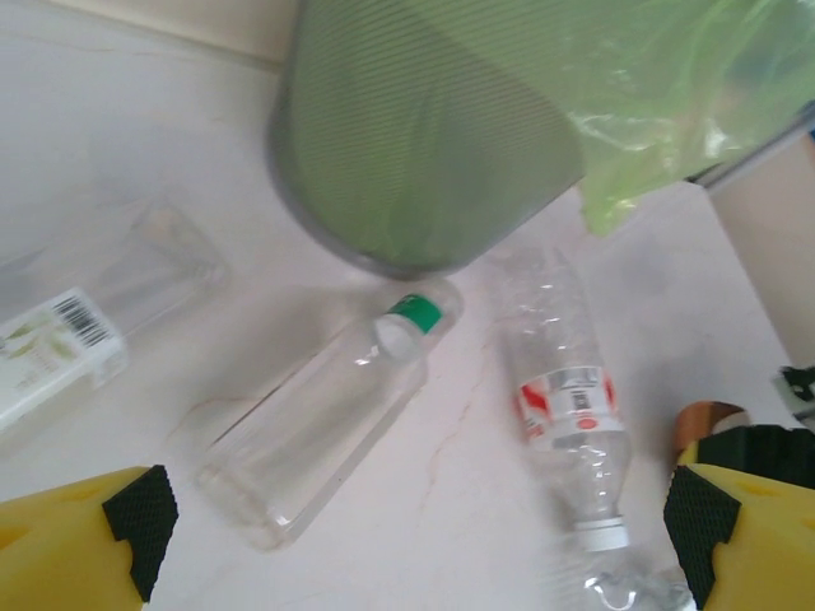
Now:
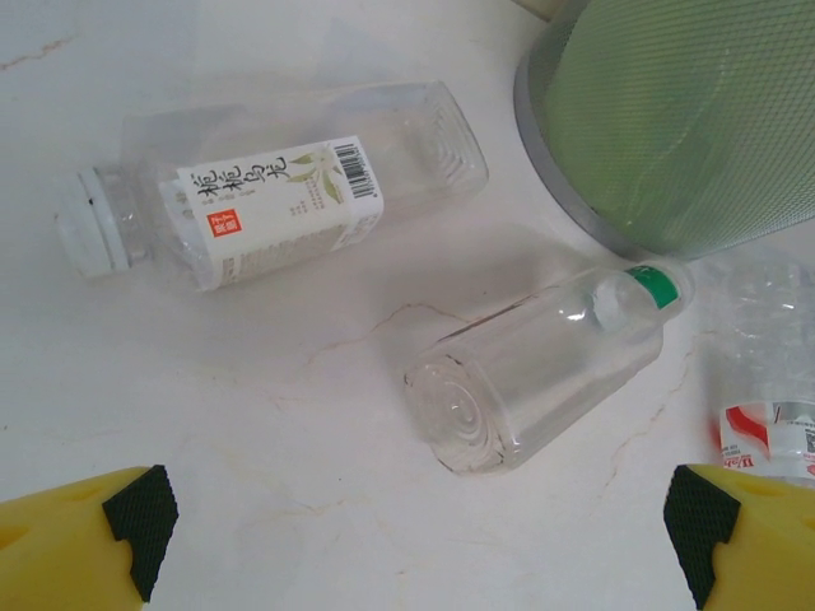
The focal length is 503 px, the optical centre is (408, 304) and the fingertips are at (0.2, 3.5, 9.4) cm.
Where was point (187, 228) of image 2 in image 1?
out of view
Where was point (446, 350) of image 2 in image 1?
[212, 457]
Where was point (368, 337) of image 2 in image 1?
[164, 449]
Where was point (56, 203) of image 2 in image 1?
out of view
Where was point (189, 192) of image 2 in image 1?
out of view
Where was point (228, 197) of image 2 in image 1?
out of view
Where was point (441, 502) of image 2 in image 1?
[266, 573]
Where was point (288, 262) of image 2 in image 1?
[50, 419]
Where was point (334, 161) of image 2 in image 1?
[55, 321]
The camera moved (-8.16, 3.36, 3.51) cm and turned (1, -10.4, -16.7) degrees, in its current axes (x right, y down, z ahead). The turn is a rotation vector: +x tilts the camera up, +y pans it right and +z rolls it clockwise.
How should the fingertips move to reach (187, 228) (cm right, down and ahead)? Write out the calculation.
Match in image 1: out of view, so can't triangulate
Estimated depth ≈ 18.9 cm
Right of the camera = (x − centre x) × depth ÷ focal length = (187 − 408) × 18.9 ÷ 503 = -8.3 cm
Down from the camera = (y − centre y) × depth ÷ focal length = (228 − 304) × 18.9 ÷ 503 = -2.9 cm
Offset = (right, down, depth) − fingertips = (-8.3, -2.9, 18.9) − (0.2, 3.5, 9.4) = (-8.5, -6.4, 9.5) cm
Between the fingers? no
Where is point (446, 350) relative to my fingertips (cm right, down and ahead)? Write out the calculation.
Match in image 1: (212, 457)
Lens distortion: small
Without the rotation = (212, 457) rotated by (-1, 10.4, 16.7) degrees = (275, 411)
Shift in x = 275 − 446 = -171 px
Pixels from centre = 275 − 408 = -133 px
Depth = (focal length × move right − pixels from centre × move ahead) ÷ shift = (503 × (-8.16) − (-133) × 3.51) ÷ (-171) = (-4104.48 − (-466.83)) ÷ (-171) = -3637.65 ÷ (-171) = 21.3 cm
Right of the camera = (x − centre x) × depth ÷ focal length = (446 − 408) × 21.3 ÷ 503 = 1.6 cm
Down from the camera = (y − centre y) × depth ÷ focal length = (350 − 304) × 21.3 ÷ 503 = 1.9 cm
Offset = (right, down, depth) − fingertips = (1.6, 1.9, 21.3) − (0.2, 3.5, 9.4) = (1.4, -1.6, 11.9) cm
Between the fingers? no
